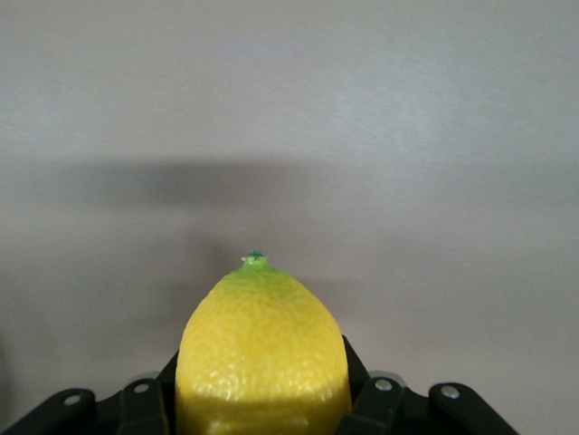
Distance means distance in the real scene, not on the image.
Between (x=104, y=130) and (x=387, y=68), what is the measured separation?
0.182 meters

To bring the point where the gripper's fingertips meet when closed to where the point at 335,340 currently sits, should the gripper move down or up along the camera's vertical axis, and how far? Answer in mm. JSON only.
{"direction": "up", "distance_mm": 18}

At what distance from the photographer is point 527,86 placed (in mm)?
213

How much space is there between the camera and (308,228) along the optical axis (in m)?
0.234

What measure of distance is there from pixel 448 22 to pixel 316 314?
0.192 meters

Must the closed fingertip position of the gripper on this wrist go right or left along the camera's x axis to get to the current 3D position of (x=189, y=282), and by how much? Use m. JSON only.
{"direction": "left", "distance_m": 0.060}

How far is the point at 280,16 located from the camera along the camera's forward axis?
0.207 m

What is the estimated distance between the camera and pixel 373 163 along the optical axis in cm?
22.4

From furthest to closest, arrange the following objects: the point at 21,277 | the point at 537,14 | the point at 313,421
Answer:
1. the point at 21,277
2. the point at 537,14
3. the point at 313,421

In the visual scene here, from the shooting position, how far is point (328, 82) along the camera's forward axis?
21.4cm

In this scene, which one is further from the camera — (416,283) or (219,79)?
(416,283)

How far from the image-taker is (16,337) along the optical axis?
25.3 cm

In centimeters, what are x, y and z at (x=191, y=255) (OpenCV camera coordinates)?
(-6.8, 2.5, 23.9)

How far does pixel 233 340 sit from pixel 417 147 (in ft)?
0.565

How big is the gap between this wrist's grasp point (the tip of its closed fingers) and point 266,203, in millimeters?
97

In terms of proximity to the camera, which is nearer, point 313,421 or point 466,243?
point 313,421

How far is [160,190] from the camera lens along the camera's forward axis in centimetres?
23.0

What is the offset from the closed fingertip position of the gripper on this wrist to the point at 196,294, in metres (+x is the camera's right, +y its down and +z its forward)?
(-0.056, -0.007, 0.081)

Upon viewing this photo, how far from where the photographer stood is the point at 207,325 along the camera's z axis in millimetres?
113

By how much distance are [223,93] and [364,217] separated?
0.391 feet

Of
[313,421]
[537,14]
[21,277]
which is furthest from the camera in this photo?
[21,277]

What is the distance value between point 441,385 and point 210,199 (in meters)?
0.170

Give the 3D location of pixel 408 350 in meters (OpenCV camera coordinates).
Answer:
(0.084, 0.094, 0.251)

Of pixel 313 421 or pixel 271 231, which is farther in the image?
pixel 271 231

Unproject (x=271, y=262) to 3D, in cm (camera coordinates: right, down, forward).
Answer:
(-1.4, 2.9, 23.9)

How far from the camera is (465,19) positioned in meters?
0.206

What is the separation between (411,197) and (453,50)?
9.2cm
